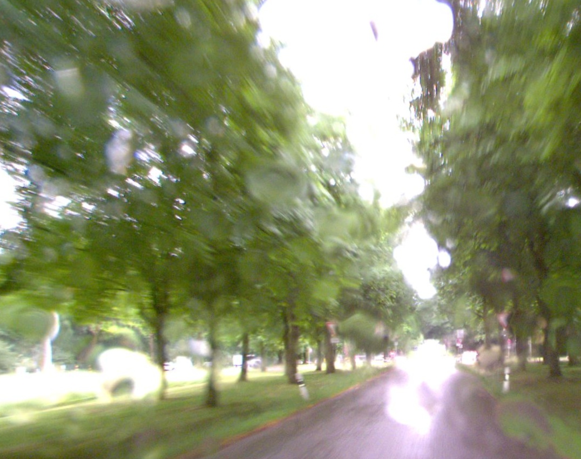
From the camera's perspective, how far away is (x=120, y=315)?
1091 inches

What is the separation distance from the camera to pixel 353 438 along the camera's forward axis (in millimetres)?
8889

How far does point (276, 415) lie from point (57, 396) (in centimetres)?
1646

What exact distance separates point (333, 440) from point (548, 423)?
4.46 metres

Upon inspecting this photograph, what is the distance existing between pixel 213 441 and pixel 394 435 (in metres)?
3.56

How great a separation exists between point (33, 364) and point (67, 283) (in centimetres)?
7493

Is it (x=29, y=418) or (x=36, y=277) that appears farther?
(x=36, y=277)

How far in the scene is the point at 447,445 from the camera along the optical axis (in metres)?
7.41

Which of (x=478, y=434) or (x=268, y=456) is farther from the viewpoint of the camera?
(x=478, y=434)

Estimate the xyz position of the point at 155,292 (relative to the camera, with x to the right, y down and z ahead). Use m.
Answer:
(-5.39, 2.80, 24.41)

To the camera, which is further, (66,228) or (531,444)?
(66,228)

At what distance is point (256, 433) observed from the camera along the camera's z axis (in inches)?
417

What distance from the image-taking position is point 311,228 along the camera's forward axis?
15014mm

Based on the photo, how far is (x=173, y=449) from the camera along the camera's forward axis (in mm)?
9335

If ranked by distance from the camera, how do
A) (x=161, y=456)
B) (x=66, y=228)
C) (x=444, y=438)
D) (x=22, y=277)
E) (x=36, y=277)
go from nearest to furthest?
(x=444, y=438) → (x=161, y=456) → (x=22, y=277) → (x=66, y=228) → (x=36, y=277)

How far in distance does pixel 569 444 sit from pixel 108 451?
8.24 metres

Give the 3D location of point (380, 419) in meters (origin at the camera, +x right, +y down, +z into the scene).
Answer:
(1.89, 3.98, 10.69)

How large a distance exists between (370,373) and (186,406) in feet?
49.6

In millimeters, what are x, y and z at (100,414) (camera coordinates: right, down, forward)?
(-6197, 6225, 18979)

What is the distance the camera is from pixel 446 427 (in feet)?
30.1

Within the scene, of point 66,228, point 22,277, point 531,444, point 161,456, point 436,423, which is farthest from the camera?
point 66,228

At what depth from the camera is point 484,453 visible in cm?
675

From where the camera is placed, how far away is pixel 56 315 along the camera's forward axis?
2566 cm
